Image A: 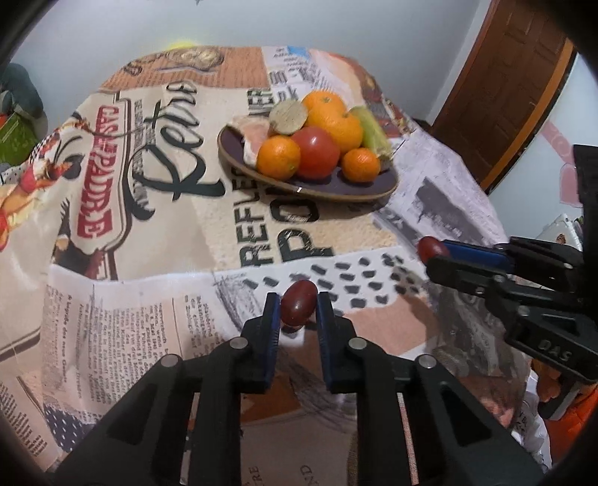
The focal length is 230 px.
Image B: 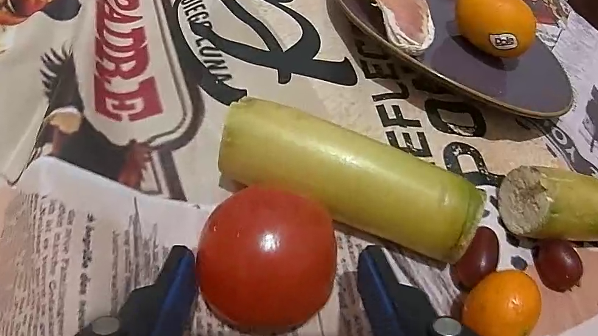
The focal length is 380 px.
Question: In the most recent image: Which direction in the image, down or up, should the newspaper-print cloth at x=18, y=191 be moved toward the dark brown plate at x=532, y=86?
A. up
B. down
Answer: A

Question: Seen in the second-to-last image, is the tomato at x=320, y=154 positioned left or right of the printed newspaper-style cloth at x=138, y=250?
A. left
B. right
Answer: B

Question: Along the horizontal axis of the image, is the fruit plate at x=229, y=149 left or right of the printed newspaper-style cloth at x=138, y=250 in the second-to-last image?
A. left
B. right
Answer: B

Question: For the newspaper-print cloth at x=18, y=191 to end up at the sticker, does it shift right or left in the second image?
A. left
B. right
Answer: B

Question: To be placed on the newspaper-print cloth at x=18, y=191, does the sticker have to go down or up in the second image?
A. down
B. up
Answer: A

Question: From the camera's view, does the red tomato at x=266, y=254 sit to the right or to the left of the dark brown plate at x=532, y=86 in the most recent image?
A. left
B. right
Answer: A

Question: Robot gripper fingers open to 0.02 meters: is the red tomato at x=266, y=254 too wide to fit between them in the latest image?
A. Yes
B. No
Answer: A

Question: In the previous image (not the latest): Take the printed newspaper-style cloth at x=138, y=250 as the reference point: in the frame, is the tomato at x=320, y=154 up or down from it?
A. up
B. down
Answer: A

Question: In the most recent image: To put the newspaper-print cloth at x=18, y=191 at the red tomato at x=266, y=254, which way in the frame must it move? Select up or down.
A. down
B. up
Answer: A

